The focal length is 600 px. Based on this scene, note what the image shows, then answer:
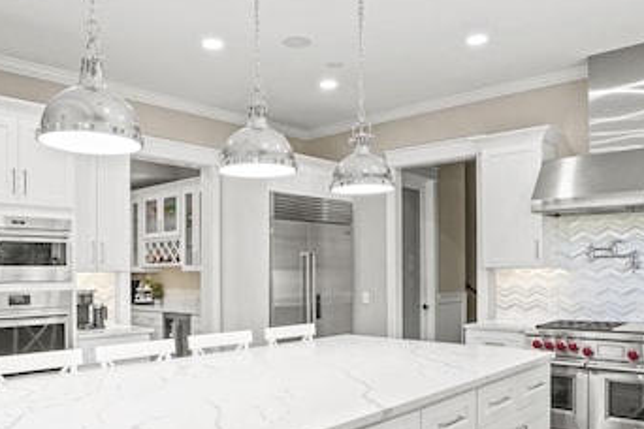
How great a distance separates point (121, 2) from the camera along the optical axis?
11.9 ft

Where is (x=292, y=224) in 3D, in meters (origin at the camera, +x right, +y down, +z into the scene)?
(-0.29, 0.11, 5.71)

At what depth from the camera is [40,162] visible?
13.2 feet

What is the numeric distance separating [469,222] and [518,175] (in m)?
2.37

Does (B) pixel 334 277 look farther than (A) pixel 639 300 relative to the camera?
Yes

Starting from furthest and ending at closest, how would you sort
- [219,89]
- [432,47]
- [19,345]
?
[219,89], [432,47], [19,345]

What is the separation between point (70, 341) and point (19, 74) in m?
2.10

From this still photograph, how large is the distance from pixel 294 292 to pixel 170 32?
2654 millimetres

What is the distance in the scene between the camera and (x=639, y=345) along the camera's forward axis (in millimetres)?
4091

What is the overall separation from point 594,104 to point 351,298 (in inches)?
113

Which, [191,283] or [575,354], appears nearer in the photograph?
[575,354]

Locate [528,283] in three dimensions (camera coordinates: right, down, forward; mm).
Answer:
(1757, 605, 5189)

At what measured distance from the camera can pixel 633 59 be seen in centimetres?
456

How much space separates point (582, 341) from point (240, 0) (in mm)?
3264

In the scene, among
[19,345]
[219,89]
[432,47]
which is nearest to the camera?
[19,345]

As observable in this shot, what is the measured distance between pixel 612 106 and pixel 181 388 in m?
3.88

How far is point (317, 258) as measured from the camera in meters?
5.93

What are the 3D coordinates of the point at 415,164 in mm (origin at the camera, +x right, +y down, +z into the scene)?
(849, -443, 5644)

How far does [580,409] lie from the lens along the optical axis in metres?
4.33

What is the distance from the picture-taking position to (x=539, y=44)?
445 centimetres

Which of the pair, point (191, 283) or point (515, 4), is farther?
point (191, 283)

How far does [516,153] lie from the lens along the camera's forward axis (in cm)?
496

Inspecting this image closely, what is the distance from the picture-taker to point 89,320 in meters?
4.55
